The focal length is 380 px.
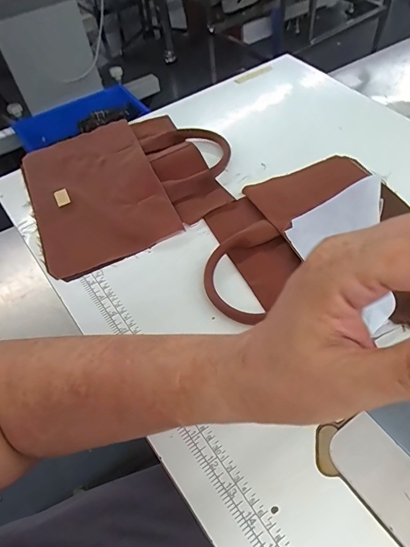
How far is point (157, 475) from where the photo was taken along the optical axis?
406mm

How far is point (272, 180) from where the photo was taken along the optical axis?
0.50 metres

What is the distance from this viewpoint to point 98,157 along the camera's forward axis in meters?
0.55

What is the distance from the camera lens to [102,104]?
186.2 cm

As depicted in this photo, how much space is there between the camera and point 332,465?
28.2 cm

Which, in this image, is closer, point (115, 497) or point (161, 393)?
point (161, 393)

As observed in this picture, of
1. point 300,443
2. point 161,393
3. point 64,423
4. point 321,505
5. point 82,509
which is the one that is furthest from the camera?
point 82,509

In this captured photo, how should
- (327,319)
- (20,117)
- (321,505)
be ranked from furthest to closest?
(20,117) → (321,505) → (327,319)

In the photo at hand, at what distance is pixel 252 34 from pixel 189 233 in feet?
8.11

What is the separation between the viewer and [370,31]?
2112mm

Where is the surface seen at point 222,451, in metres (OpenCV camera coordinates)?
(0.015, 0.146, 0.297)

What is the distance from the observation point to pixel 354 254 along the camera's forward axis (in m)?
0.14

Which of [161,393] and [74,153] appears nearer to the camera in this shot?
[161,393]

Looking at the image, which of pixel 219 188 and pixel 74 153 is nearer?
pixel 219 188

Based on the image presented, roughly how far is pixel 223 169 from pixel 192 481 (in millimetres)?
384

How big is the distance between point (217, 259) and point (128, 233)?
0.11m

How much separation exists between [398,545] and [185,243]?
13.51 inches

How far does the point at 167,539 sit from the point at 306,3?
273.4 centimetres

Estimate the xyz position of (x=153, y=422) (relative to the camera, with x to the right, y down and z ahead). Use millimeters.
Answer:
(-29, 86, 213)

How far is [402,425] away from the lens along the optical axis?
0.29 metres

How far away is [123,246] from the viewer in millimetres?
447

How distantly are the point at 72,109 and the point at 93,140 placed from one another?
4.574 ft

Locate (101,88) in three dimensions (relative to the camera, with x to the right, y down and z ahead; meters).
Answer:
(-0.448, -0.800, 1.825)
